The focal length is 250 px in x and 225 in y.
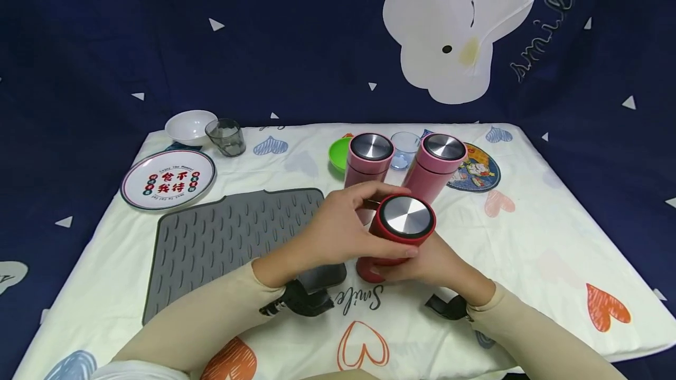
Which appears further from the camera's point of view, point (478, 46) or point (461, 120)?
point (461, 120)

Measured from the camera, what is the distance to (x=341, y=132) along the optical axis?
683 mm

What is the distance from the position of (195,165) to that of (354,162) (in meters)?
0.408

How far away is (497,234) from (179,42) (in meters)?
0.771

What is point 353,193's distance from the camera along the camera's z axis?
0.264 m

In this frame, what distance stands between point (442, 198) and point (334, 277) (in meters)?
0.298

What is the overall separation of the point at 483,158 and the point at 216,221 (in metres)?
0.639

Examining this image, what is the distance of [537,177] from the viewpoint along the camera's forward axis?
0.605 metres

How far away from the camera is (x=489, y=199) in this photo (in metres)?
0.553

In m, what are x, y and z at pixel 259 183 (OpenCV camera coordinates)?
(-0.185, -0.017, 0.540)

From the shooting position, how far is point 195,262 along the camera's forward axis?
0.429m

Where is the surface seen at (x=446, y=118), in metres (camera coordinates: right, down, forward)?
(0.295, -0.229, 0.717)

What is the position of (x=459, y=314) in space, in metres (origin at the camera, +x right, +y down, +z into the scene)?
(0.163, 0.196, 0.352)

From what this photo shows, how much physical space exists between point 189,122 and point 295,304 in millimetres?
542

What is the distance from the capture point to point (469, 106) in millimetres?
677

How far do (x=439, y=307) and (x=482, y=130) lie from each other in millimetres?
563

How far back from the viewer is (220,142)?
544mm

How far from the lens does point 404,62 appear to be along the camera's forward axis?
1.771 ft

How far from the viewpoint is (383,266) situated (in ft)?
1.085
